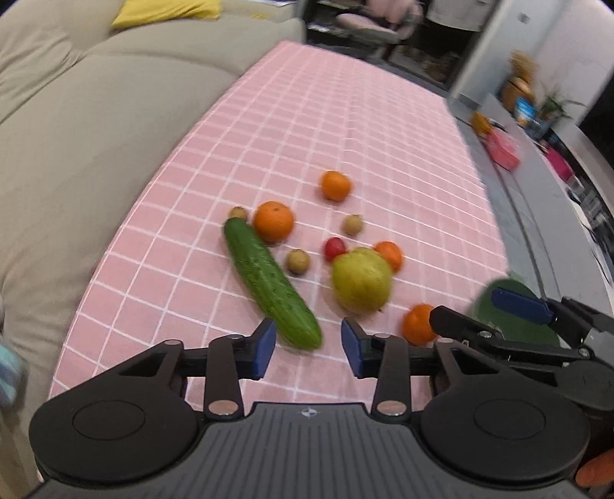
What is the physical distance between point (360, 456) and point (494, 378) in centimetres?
4.7

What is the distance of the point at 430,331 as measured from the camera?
275mm

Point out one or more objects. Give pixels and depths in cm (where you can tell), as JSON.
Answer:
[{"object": "green cucumber", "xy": [269, 280], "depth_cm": 25.6}, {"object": "small red fruit", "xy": [335, 248]}]

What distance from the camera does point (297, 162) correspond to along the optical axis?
411 mm

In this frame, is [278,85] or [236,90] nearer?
[236,90]

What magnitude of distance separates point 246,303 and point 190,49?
2.451 ft

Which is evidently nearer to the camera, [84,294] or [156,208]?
[84,294]

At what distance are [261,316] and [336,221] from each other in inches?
6.36

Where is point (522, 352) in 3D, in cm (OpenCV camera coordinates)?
(10.4, 4.7, 10.6)

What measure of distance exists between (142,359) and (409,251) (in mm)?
354

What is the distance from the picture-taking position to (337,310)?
0.297 metres

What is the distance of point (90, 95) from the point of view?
384 millimetres

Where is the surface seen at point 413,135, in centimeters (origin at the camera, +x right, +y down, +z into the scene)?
(23.4, -27.3, 57.8)

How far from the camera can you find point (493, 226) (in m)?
0.481

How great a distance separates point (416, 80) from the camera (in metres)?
2.307

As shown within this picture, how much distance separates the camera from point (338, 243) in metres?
0.319

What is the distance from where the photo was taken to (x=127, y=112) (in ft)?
1.267

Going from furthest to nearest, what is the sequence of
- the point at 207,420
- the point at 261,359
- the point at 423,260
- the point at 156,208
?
the point at 423,260 > the point at 156,208 > the point at 261,359 > the point at 207,420
